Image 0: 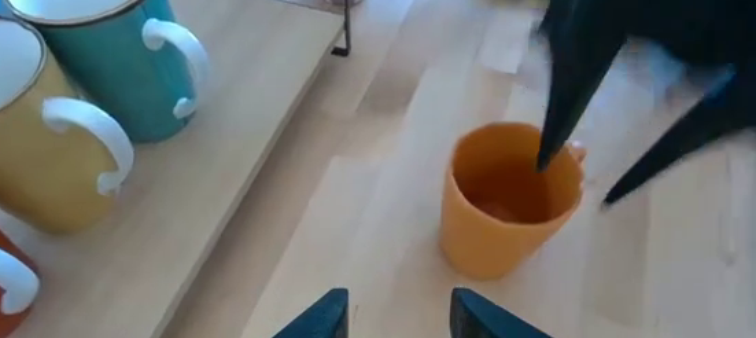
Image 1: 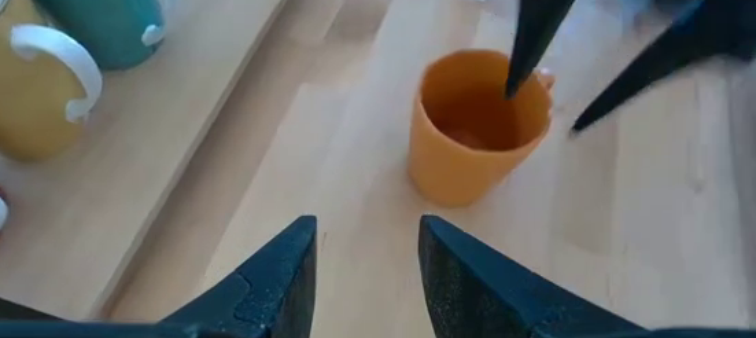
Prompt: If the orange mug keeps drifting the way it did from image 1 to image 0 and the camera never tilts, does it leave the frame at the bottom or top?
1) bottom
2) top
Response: 1

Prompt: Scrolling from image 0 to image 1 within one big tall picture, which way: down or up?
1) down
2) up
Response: 1

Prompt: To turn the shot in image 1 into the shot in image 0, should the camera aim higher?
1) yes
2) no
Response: 1

